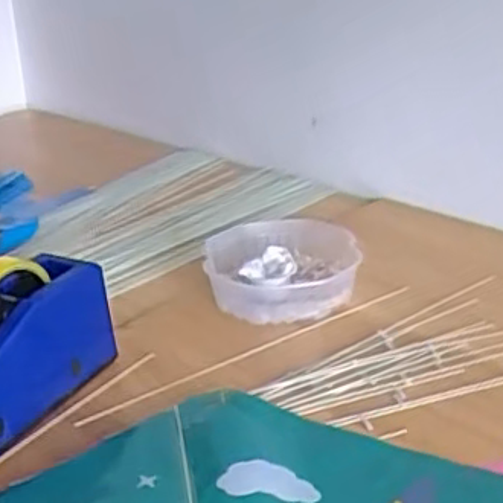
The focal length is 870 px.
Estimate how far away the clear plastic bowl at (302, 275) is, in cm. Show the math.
Edges: (203, 268), (363, 258)
True span ~ 16.3 cm
Apparent span = sqrt((363 - 203)**2 + (268 - 258)**2) = 160 px
Depth = focal length * true span / apparent span = 870 * 16.3 / 160 = 88.6 cm
